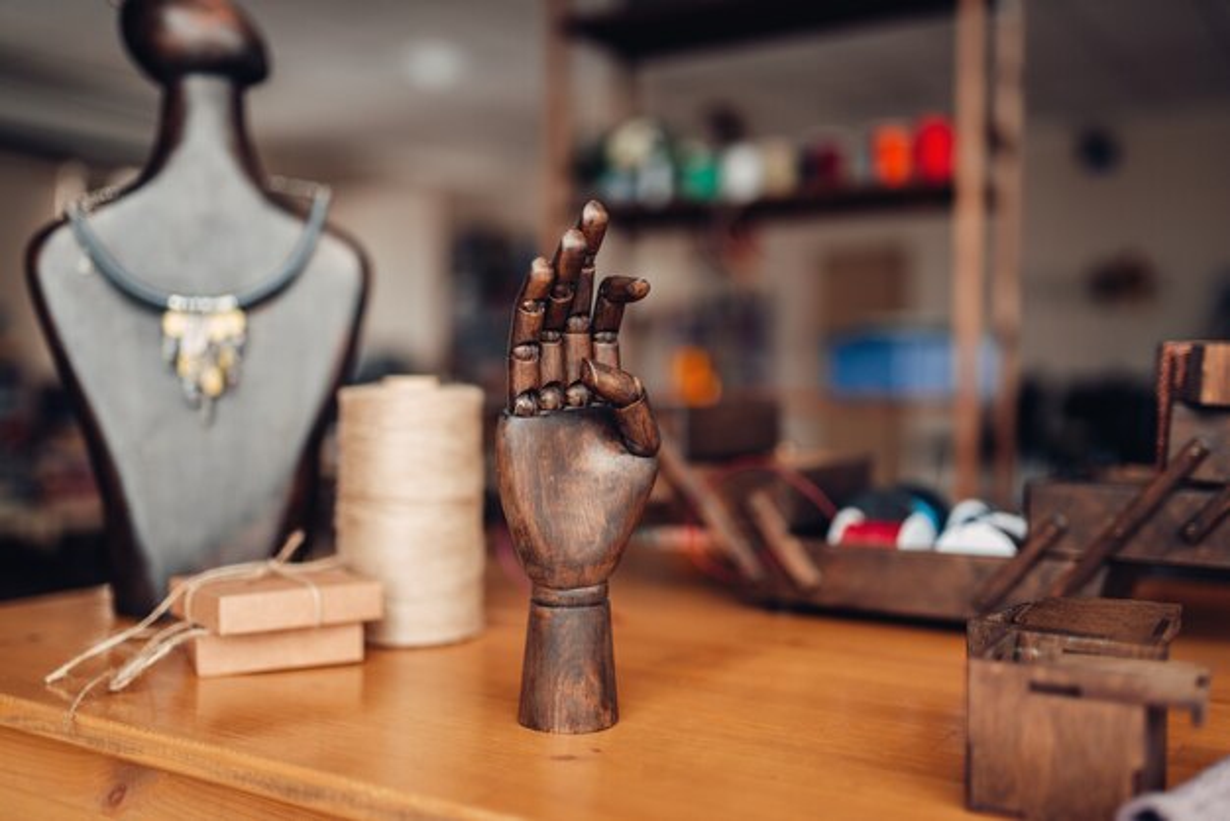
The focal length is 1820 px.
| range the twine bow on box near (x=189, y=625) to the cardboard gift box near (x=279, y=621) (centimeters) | 5.1 |
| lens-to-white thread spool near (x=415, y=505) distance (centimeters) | 97.7 |
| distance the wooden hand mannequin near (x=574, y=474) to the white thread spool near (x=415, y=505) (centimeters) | 17.6 |
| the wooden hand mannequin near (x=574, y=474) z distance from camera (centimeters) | 82.7 |
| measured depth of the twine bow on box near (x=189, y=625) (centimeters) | 93.1 |
